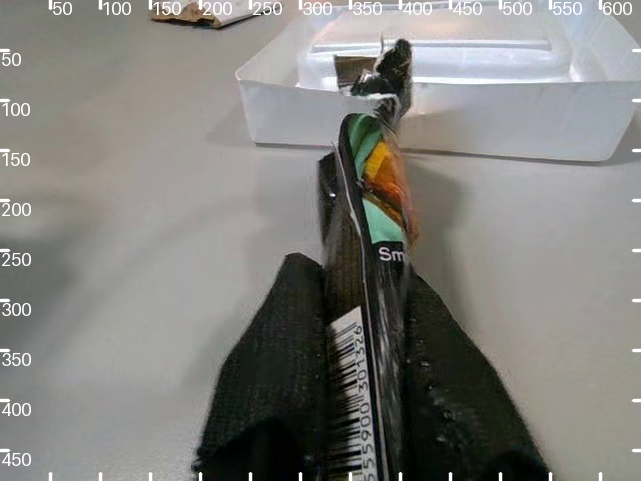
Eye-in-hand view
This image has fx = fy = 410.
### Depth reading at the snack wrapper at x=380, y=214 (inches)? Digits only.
3.2

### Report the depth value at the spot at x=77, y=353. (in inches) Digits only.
4.6

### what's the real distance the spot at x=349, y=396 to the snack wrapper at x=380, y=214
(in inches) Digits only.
1.4

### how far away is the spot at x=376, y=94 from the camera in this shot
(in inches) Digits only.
4.8

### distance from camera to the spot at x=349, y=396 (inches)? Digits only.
2.5

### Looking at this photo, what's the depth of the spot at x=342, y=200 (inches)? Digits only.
3.6

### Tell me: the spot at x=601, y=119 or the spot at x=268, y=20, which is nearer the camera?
spot at x=601, y=119

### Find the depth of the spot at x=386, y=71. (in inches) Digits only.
4.9

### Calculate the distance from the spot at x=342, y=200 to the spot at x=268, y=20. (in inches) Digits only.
13.0

